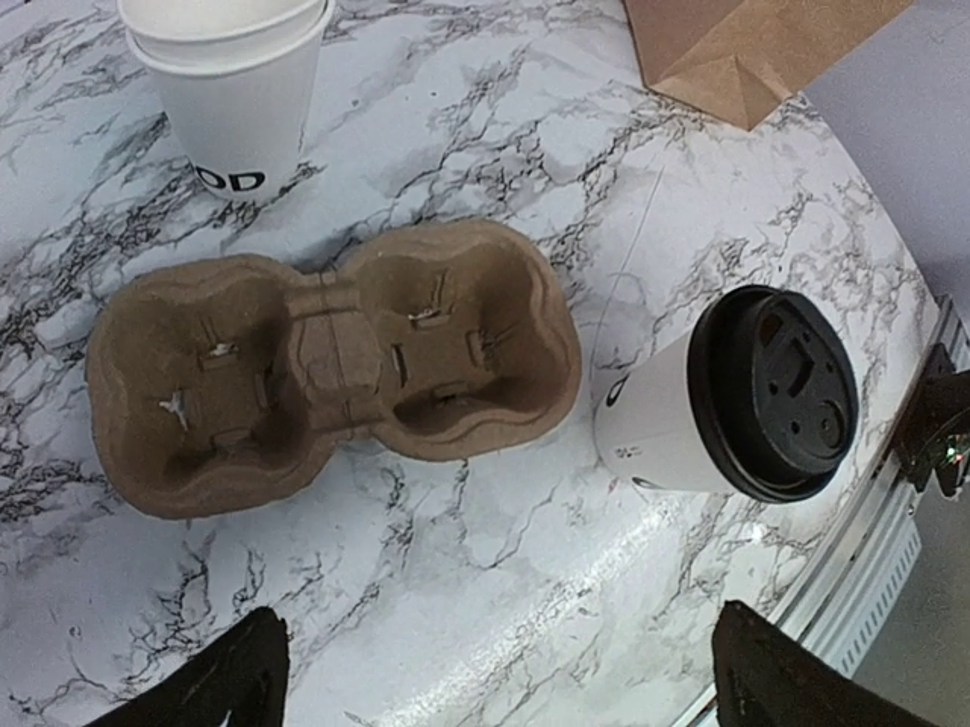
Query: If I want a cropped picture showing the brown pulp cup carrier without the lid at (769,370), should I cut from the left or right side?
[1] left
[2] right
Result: 2
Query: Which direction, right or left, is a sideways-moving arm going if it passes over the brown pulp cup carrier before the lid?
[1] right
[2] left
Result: 1
